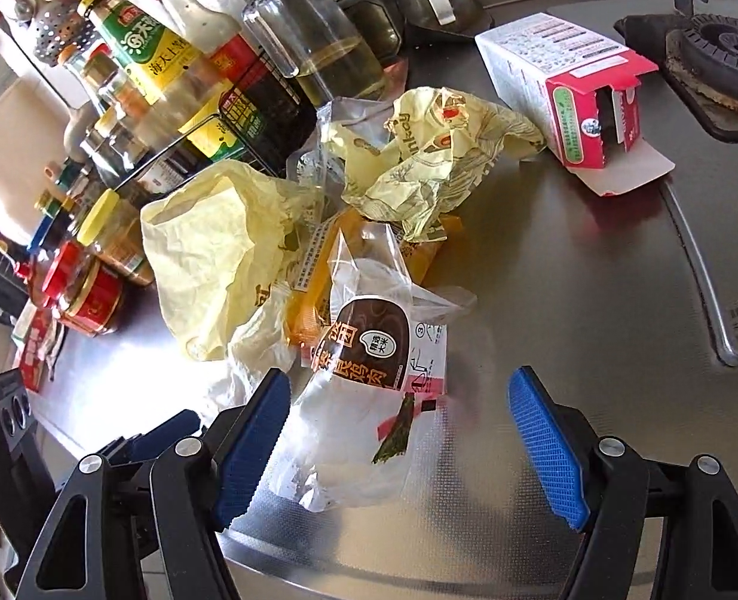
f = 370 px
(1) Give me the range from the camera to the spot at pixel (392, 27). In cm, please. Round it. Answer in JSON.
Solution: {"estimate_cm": 34}
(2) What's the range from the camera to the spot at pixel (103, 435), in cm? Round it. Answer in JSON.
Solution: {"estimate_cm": 30}
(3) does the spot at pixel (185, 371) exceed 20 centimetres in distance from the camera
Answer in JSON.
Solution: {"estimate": true}
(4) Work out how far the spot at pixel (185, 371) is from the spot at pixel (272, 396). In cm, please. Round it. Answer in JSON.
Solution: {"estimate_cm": 21}
